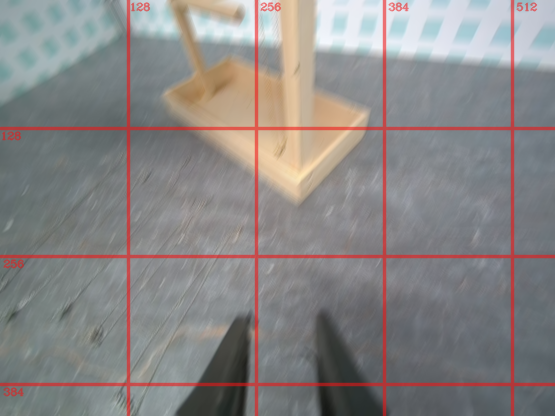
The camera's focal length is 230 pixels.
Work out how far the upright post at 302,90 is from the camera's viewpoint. 20.5 cm
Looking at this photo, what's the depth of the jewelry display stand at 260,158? 29.5 cm
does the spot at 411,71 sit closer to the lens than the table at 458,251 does no
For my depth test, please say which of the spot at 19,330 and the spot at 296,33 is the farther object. the spot at 19,330
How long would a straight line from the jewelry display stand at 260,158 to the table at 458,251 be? 23.7 cm
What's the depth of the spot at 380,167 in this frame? 30.7 cm
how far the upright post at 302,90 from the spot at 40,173 41.8 cm
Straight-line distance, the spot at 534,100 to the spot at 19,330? 72.4 cm
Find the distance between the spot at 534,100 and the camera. 35.9 cm
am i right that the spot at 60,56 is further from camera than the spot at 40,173 yes
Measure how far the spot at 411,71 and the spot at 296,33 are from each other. 38.3 cm
